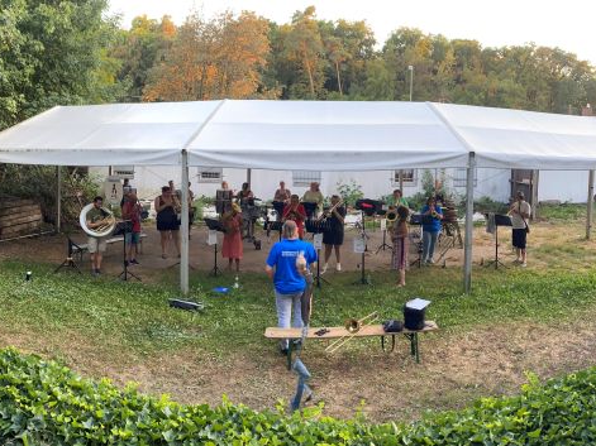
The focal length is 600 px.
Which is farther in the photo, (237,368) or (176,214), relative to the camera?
(176,214)

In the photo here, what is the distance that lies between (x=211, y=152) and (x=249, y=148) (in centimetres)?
62

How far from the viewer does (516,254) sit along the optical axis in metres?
13.4

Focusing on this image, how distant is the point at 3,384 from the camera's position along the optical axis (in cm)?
437

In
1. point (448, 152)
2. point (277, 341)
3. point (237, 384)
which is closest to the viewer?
point (237, 384)

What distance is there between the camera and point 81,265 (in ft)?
39.6

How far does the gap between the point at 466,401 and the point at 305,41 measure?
42.4 metres

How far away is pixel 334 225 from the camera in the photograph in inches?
453

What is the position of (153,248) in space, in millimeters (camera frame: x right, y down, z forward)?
(-3401, 597, 14183)

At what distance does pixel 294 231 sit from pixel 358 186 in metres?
16.6

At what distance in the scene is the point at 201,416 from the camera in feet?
13.3

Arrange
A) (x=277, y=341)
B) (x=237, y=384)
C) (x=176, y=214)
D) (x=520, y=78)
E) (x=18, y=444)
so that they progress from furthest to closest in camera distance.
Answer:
(x=520, y=78) > (x=176, y=214) > (x=277, y=341) > (x=237, y=384) > (x=18, y=444)

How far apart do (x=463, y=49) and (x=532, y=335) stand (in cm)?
4382

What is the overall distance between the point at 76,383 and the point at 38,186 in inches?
519

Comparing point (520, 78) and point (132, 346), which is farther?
point (520, 78)

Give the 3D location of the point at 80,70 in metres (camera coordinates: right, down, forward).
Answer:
(-5.95, -4.19, 16.52)

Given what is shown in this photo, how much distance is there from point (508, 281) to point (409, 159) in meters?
3.37

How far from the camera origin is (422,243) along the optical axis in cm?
1287

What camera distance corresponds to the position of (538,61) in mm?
44942

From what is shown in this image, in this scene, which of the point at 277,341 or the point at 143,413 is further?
the point at 277,341

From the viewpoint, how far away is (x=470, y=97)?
139 feet

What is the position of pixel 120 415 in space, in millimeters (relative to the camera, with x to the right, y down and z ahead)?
(-1187, 1290, 4037)

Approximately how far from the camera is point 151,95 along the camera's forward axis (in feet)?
116
